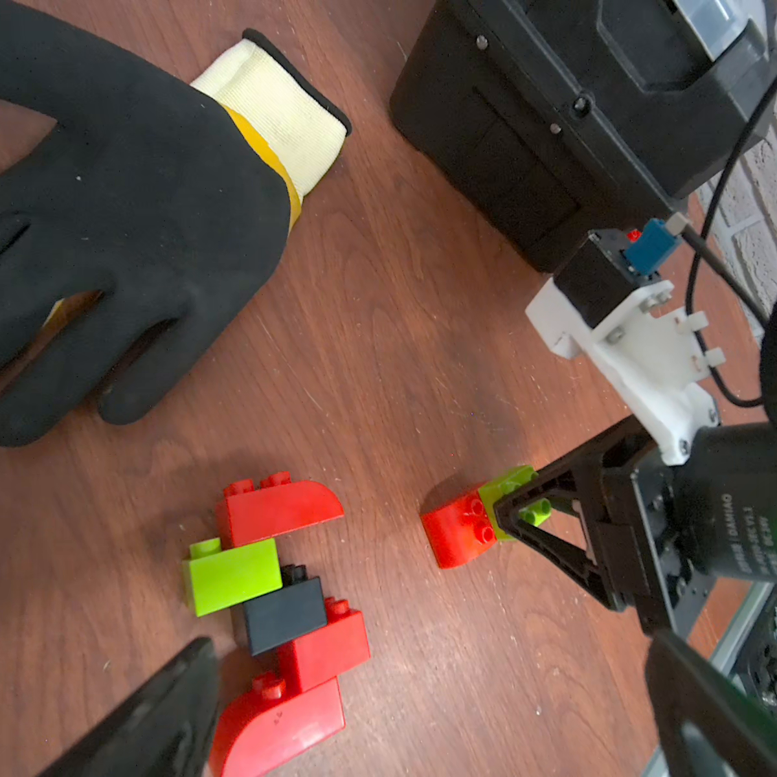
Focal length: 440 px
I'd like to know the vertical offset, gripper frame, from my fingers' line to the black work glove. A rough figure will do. up 7 centimeters
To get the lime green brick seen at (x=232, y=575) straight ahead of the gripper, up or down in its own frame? down
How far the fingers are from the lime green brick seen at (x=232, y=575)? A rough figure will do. about 11 centimeters
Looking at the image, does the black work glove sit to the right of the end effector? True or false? false
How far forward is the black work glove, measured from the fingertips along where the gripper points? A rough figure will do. about 16 centimeters
